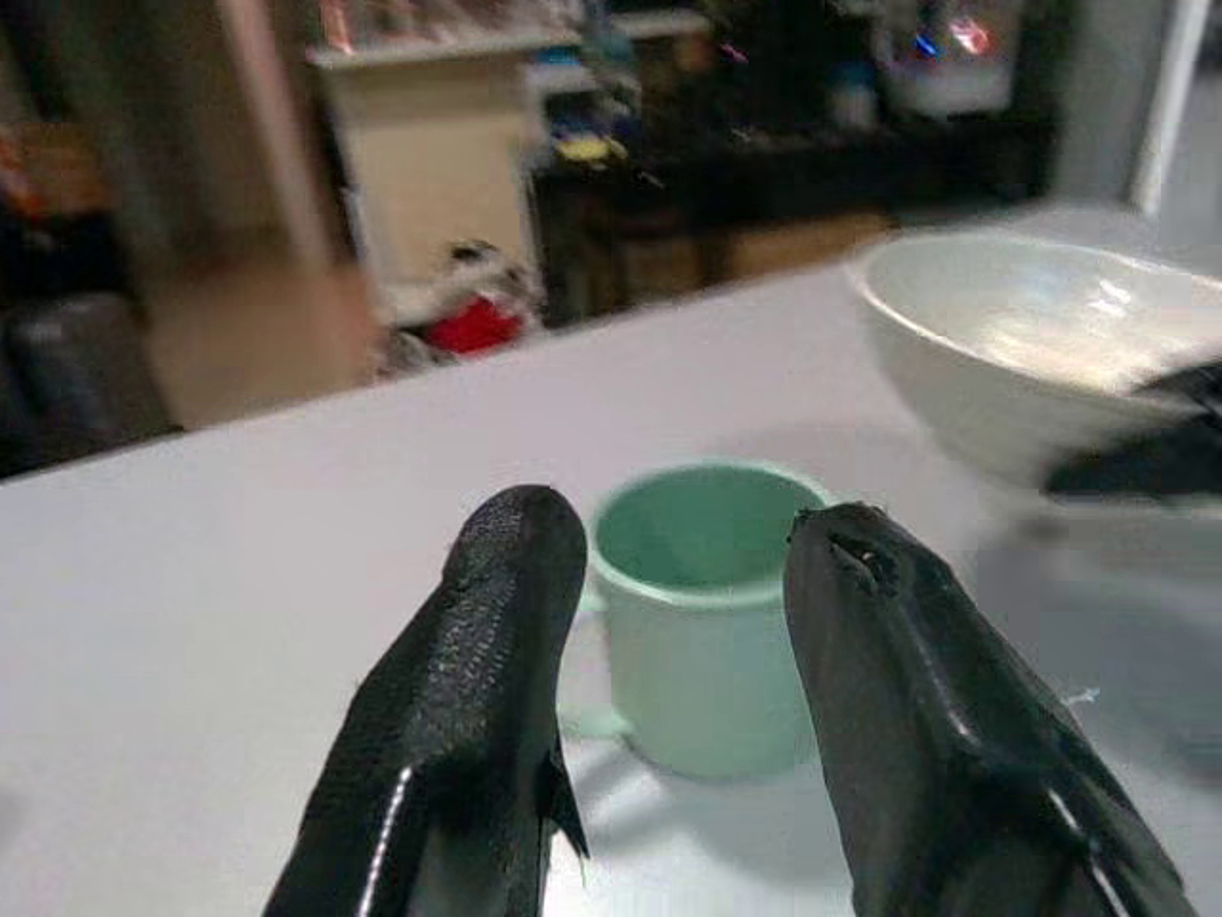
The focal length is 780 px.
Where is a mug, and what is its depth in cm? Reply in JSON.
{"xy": [707, 614], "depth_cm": 23.5}
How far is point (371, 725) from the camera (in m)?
0.061
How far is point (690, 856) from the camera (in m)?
0.250
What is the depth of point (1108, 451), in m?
0.233
